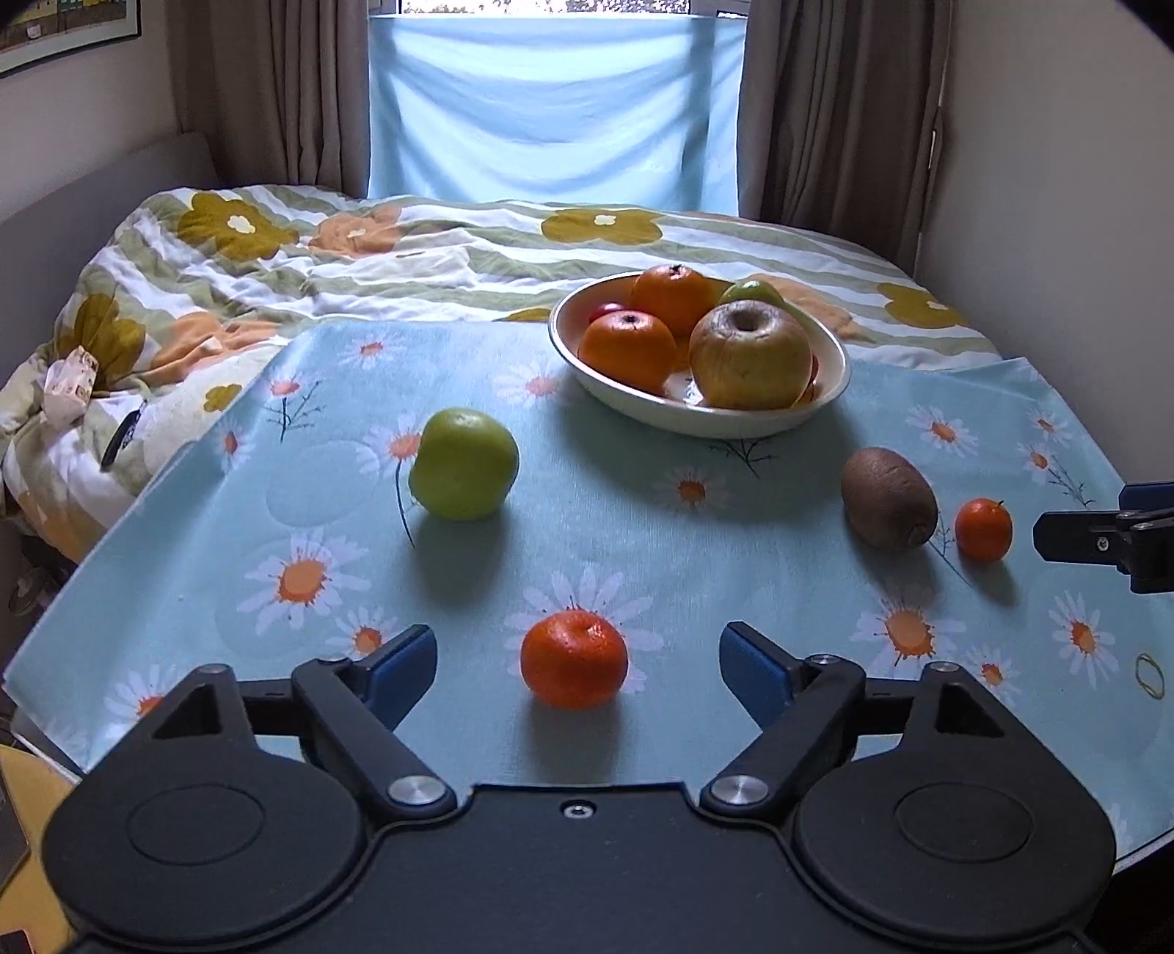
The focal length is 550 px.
When passing the kiwi over to the small orange at <572, 654>, does the object travel rightward in the photo?
no
With y growing downward, would a filter keeping objects whose y is greater than the y of the small orange at <572, 654> keep the kiwi?
no
After exchanging the positions of the wrinkled brown apple and the small orange at <572, 654>, would the camera see the small orange at <572, 654> as the nearer of the two?
no
In a horizontally flipped copy of this photo, which side would the small orange at <572, 654> be on compared with the kiwi, left or right?
right
